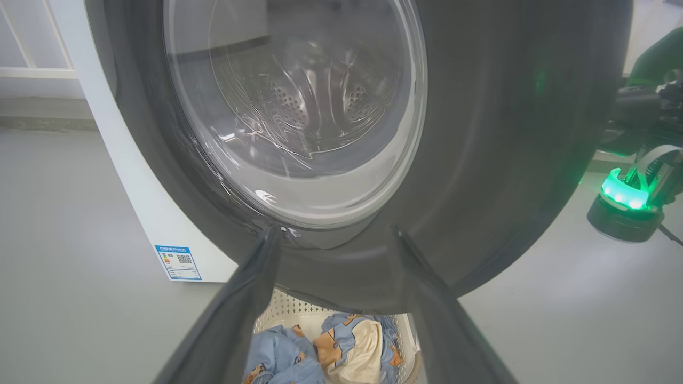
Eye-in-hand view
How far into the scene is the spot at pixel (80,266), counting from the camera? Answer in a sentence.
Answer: It's roughly 0.588 meters from the lens.
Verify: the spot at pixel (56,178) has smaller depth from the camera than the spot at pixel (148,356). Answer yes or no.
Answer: No.
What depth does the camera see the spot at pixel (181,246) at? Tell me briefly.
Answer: Approximately 0.499 meters.
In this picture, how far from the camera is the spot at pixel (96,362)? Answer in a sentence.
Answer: That's 0.438 meters.
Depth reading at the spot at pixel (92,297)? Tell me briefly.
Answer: Somewhere near 0.533 meters.
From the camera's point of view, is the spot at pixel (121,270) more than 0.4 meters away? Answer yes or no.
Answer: Yes.
